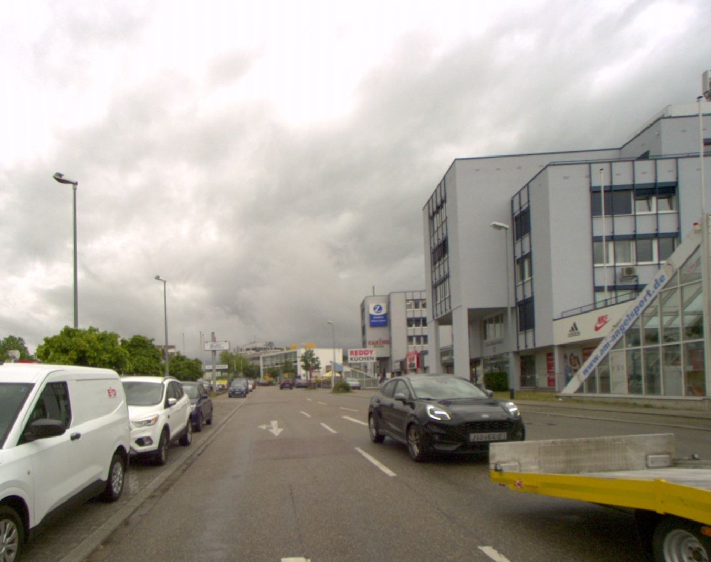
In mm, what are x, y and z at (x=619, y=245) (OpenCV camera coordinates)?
(15872, -1835, 33505)

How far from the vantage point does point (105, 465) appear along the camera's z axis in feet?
16.8

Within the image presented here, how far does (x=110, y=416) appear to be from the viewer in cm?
566

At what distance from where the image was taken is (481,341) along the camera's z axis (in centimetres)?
4328

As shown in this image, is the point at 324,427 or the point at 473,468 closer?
the point at 473,468

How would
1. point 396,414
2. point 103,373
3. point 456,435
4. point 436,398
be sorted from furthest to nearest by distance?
1. point 103,373
2. point 436,398
3. point 396,414
4. point 456,435

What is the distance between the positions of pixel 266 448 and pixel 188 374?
19.1 meters

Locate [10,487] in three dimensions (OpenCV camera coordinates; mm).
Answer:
(-2716, 1571, 3171)

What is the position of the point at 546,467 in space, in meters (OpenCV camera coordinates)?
(2.12, 2.08, 5.42)

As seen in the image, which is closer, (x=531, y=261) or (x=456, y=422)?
(x=456, y=422)

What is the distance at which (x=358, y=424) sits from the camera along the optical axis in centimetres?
1533

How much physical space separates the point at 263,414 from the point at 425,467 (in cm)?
1489

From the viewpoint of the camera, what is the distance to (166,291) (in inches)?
1079

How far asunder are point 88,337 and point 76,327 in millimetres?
1593

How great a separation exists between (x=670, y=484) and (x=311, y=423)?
12.3 metres

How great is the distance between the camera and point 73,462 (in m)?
4.25

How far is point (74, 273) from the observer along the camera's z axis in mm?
13658

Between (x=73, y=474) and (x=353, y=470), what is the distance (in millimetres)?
4910

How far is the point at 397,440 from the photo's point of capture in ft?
29.2

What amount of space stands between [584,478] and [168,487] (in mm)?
5828

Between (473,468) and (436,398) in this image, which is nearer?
(473,468)

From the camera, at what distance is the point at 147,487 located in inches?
270

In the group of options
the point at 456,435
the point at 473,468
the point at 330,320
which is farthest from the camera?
the point at 330,320
